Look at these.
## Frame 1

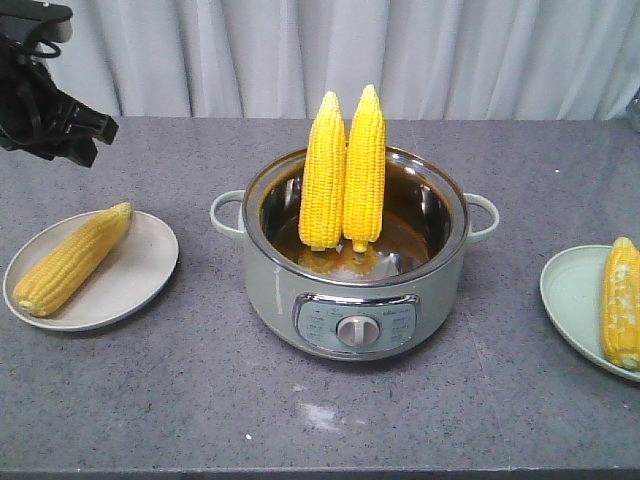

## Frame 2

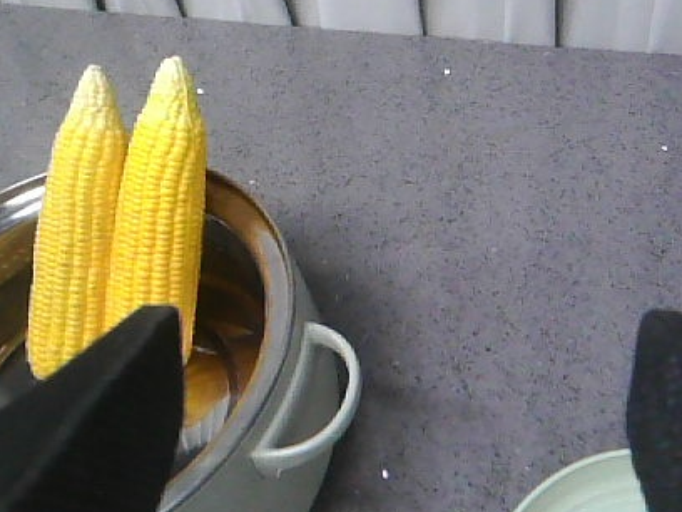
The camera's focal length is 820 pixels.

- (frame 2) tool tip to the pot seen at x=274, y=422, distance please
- Roughly 28.1 centimetres.
